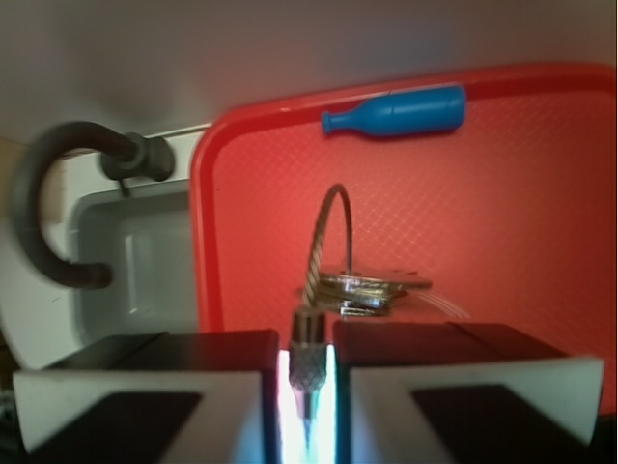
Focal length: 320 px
Q1. The blue bottle at 430,110 length? Tell me briefly.
A1. 4.5 inches end to end.

Q2. Let me know the depth of the blue bottle at 430,110. Tell me briefly.
A2. 9.7 inches or so.

Q3. The blue bottle at 430,110 width? Tell me briefly.
A3. roughly 1.3 inches

